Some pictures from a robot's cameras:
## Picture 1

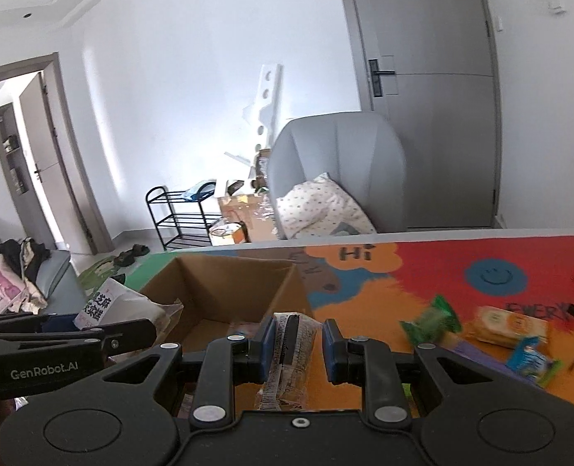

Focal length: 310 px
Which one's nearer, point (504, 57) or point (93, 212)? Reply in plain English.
Between point (504, 57) and point (93, 212), the one more in the foreground is point (504, 57).
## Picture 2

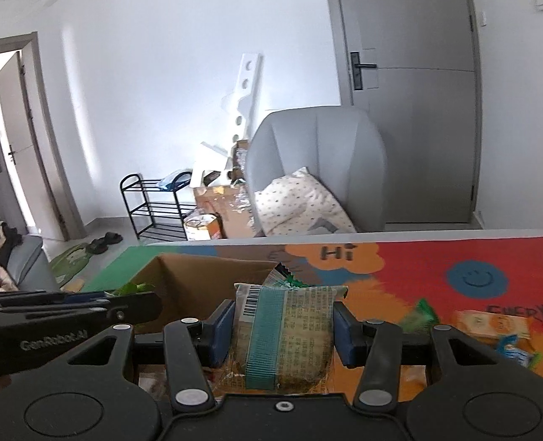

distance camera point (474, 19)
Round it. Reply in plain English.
Looking through the camera, point (474, 19) is about 4 feet away.
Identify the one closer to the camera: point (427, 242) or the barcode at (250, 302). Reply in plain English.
For point (427, 242) versus the barcode at (250, 302), closer to the camera is the barcode at (250, 302).
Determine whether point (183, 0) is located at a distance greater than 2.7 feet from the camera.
yes
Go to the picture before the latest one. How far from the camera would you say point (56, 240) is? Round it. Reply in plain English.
Looking through the camera, point (56, 240) is about 10 feet away.
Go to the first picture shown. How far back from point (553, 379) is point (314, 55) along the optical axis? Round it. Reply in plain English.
Subtracting the depth of point (553, 379) from that of point (314, 55) gives 5 feet.
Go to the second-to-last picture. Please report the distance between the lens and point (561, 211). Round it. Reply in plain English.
Point (561, 211) is at a depth of 3 feet.
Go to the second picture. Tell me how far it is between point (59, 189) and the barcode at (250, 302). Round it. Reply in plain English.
Straight-line distance, point (59, 189) to the barcode at (250, 302): 10 feet.
